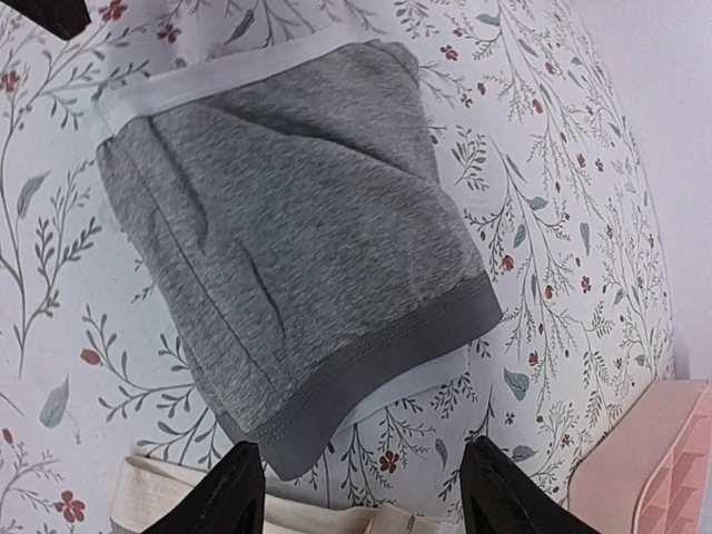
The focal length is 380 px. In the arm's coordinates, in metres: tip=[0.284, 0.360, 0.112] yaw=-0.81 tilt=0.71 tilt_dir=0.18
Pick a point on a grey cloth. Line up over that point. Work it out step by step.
Grey cloth: at (280, 203)
Spot straight below the gripper: (291, 402)
Gap right in the picture ≈ -0.002 m
Gap up in the picture ≈ 0.094 m
Picture right, in the arm's axes = (cos(yaw), sin(yaw)) = (cos(-0.81), sin(-0.81)) = (0.689, -0.724)
Picture up, in the arm's axes = (-sin(yaw), cos(yaw)) = (0.724, 0.689)
Move = gap right * picture right + gap up * picture up = -0.002 * (0.689, -0.724) + 0.094 * (0.724, 0.689) = (0.067, 0.066) m
Target = tip + move = (0.284, 0.360) + (0.067, 0.066) = (0.351, 0.426) m
Length of the move = sqrt(0.067^2 + 0.066^2) = 0.094 m
Lined up before the move (within 0.02 m)? 0.094 >= 0.02, so no
